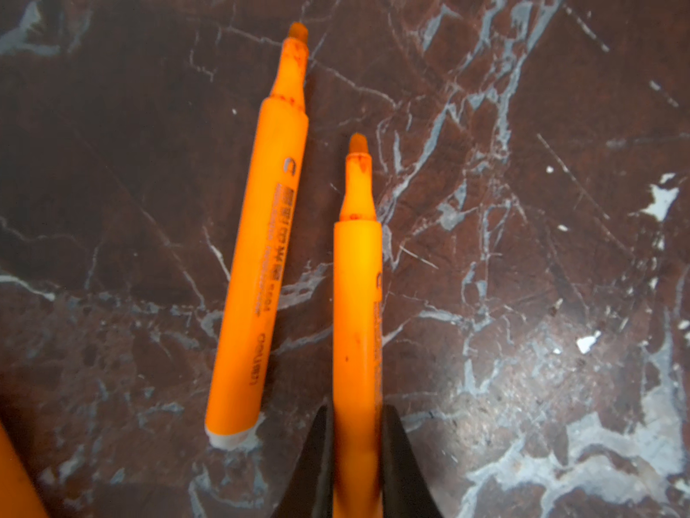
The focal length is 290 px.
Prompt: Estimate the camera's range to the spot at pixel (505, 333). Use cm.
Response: Roughly 9.4 cm

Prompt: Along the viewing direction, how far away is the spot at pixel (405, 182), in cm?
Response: Roughly 9.7 cm

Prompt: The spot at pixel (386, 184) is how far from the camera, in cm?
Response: Roughly 9.7 cm

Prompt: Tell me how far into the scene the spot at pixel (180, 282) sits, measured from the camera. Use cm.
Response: Roughly 10.3 cm

